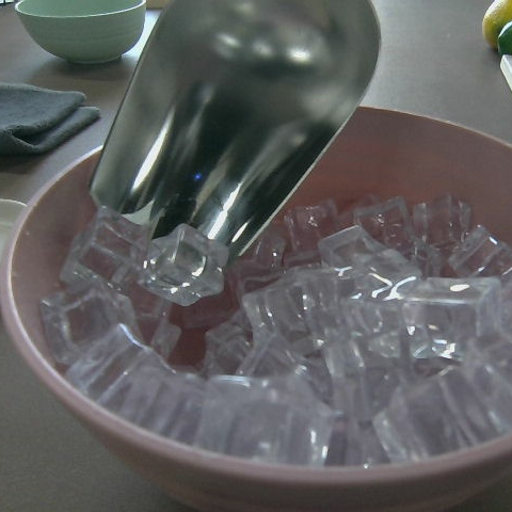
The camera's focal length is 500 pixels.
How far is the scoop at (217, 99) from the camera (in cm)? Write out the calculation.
Physical size ≈ 8.3 cm
Opposite edges: (137, 63), (324, 147)
Apparent size = √((324 − 137)² + (147 − 63)²) = 205 px
Distance = focal length × physical size / apparent size = 500 × 8.3 / 205 = 20.2 cm
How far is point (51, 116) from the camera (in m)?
0.419
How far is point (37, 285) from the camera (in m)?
0.158
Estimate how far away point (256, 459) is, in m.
0.125
